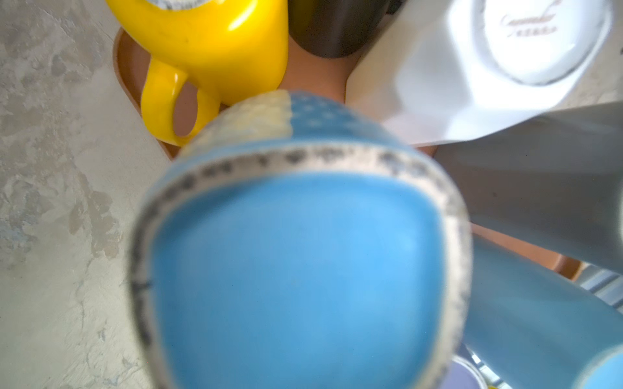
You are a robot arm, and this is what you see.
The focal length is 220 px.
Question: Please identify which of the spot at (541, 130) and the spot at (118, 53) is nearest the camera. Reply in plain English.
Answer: Looks like the spot at (541, 130).

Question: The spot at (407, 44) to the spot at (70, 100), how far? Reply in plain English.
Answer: approx 25.5cm

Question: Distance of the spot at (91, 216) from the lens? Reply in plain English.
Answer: I'd say 19.5cm.

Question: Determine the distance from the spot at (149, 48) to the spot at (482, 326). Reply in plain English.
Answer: That's roughly 24.3cm.

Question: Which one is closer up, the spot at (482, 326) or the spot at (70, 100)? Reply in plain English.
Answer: Should be the spot at (482, 326).

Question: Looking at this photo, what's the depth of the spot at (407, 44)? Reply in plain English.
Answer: It's about 9.6cm away.

